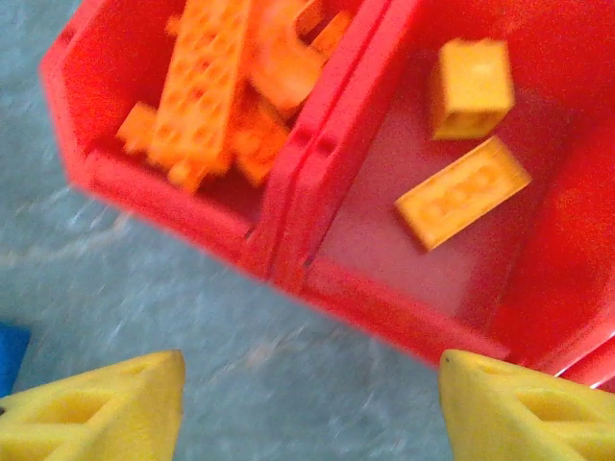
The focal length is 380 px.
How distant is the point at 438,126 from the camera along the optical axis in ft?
0.680

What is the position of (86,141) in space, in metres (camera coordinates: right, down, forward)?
(-0.111, -0.042, 0.183)

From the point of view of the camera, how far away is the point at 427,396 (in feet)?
0.630

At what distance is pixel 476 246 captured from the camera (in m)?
0.204

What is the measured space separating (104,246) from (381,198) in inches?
6.47

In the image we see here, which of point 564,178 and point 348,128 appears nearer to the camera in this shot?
point 348,128

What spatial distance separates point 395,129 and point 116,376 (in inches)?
7.56

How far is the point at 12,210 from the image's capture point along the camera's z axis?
0.228 metres

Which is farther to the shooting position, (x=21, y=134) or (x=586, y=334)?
(x=21, y=134)

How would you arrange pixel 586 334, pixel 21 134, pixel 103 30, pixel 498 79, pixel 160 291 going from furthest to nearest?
pixel 21 134 > pixel 160 291 > pixel 498 79 > pixel 103 30 > pixel 586 334

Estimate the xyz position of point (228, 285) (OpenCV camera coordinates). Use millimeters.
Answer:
(-47, 33, 210)

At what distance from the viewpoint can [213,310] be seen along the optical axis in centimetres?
20.8

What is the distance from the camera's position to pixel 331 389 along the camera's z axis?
0.195 metres

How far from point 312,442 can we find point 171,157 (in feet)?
0.512

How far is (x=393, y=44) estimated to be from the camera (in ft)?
0.483

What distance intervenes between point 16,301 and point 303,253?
0.588ft

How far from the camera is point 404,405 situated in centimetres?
19.2
